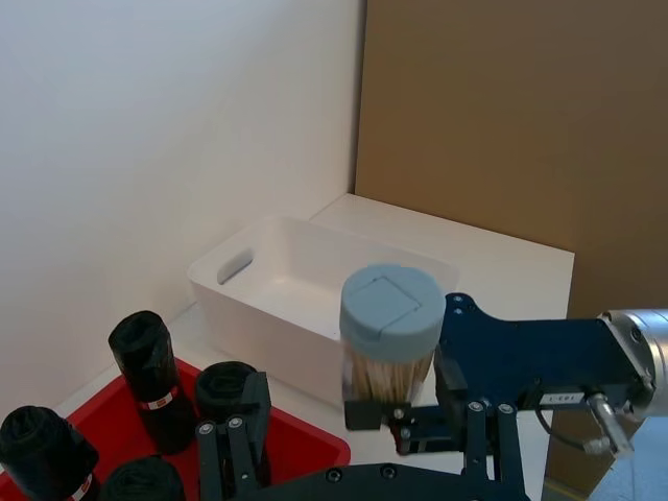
[INFO] the spot at x=518, y=17 depth from viewpoint: 665 mm
[INFO] the spot at x=426, y=117 depth from viewpoint: 810 mm
[INFO] the spot at x=485, y=196 depth from viewpoint: 815 mm
[INFO] the spot at x=68, y=82 depth from viewpoint: 376 mm
